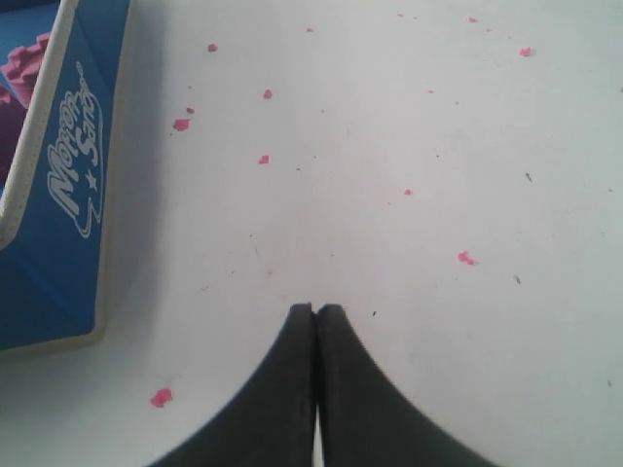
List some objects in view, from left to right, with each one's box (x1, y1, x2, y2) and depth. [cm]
- pink foam piece: [0, 33, 51, 109]; 37.3 cm
- blue box: [0, 0, 131, 351]; 22.2 cm
- pink crumb: [150, 388, 173, 408]; 22.2 cm
- pink crumb: [173, 119, 190, 131]; 35.2 cm

